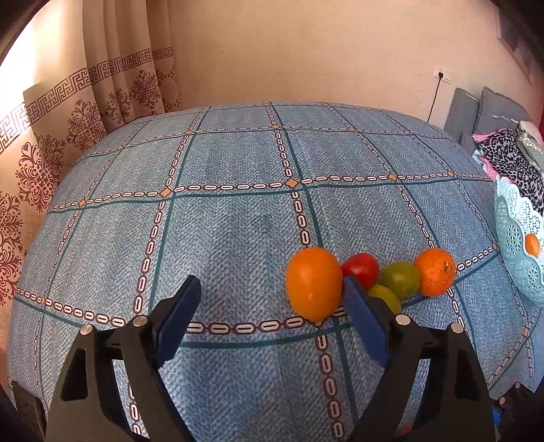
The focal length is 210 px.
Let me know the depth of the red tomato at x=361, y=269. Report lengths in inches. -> 4.8 inches or so.
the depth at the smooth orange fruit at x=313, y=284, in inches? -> It's 4.3 inches away.
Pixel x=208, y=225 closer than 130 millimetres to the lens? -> No
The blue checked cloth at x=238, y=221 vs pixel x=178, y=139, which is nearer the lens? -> The blue checked cloth at x=238, y=221 is in front.
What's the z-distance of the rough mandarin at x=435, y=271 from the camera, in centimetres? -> 11.2 centimetres, roughly.
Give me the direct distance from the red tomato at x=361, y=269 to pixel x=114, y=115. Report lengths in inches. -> Straight line: 24.1 inches.
